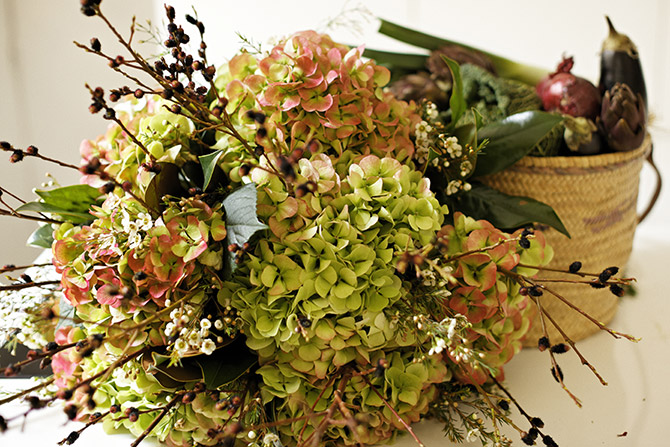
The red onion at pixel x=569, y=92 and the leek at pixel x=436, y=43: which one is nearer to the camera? red onion
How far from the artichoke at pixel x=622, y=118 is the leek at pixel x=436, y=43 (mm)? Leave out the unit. 325
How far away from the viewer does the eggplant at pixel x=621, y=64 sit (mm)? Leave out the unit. 1136
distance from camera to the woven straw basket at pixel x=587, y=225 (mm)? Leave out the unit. 1112
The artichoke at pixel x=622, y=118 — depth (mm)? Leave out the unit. 1097
